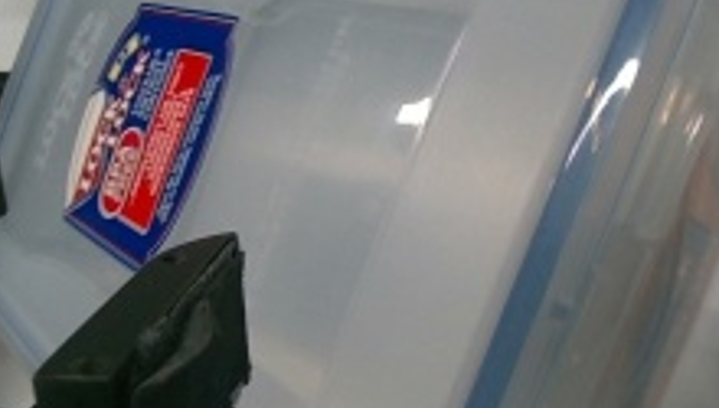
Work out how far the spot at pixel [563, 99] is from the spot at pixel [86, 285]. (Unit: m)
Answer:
0.109 m
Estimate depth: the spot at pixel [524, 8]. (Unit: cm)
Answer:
9.5 cm
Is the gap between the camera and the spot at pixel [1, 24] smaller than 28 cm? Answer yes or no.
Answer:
no
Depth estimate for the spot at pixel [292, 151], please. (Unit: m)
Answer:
0.117 m
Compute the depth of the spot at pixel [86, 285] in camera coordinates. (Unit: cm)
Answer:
15.3 cm
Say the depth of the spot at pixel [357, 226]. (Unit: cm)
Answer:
10.5 cm
